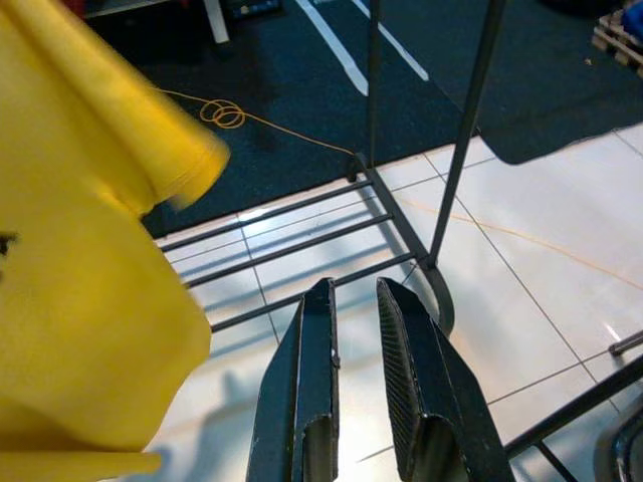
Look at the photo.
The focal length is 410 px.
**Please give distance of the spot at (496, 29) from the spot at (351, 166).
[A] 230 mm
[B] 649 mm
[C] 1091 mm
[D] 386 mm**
[B] 649 mm

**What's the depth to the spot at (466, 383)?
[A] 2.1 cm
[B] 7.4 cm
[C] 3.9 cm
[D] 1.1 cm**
[B] 7.4 cm

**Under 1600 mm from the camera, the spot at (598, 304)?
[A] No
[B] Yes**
[B] Yes

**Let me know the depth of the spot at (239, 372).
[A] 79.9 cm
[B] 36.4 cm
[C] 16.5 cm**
[A] 79.9 cm

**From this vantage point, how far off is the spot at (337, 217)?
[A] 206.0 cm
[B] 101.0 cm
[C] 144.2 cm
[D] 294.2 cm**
[B] 101.0 cm

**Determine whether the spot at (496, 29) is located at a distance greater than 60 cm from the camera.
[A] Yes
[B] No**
[B] No

